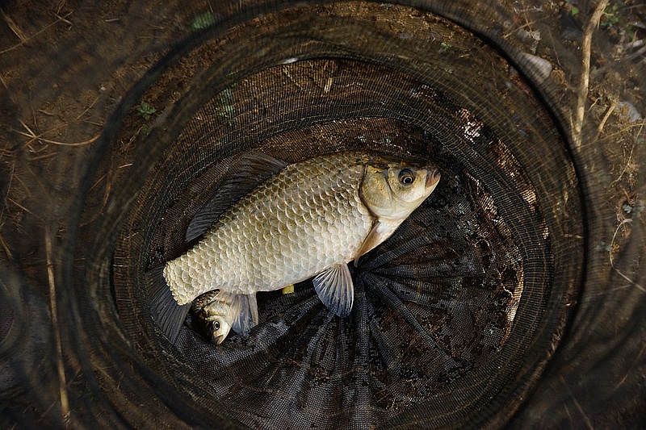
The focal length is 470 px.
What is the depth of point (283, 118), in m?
0.474
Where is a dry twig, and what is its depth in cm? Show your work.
Position in the image: (55, 324)
Edges: (45, 224), (65, 419)
Apparent span = √((65 - 45)² + (419 - 224)²) = 196 px
Physical span ≈ 17.0 cm
Depth = focal length · physical span / apparent span = 470 · 17.0 / 196 = 40.8 cm
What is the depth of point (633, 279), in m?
0.431
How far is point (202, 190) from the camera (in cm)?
47.6
